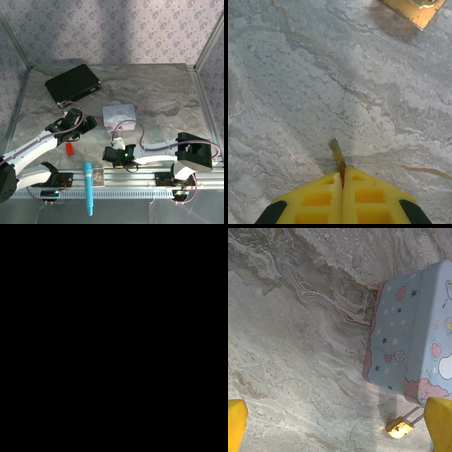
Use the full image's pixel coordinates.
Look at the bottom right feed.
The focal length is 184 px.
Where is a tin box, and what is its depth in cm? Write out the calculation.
Position in the image: (413, 331)
Edge pixels: (420, 270), (420, 405)
Size in pixels = 405 - 270 = 135 px
Real size ~ 12.0 cm
Depth = focal length * real size / size in pixels = 184 * 12.0 / 135 = 16.4 cm
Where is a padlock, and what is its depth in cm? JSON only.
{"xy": [400, 427], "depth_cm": 22.5}
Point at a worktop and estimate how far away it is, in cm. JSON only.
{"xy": [274, 344], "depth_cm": 16.2}
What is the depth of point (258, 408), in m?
0.158
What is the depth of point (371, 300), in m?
0.214
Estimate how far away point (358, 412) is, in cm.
21.4
